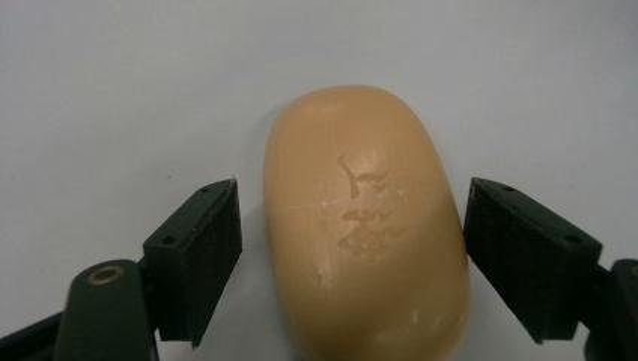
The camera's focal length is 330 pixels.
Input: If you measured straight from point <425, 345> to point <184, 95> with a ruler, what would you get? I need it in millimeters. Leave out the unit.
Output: 122
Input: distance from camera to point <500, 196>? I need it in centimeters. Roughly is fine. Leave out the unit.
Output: 8
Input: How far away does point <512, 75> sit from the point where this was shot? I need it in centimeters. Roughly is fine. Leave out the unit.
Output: 13
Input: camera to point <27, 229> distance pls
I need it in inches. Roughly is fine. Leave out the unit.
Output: 4
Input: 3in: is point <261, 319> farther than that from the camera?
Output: Yes.
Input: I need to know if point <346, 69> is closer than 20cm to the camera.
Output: Yes.
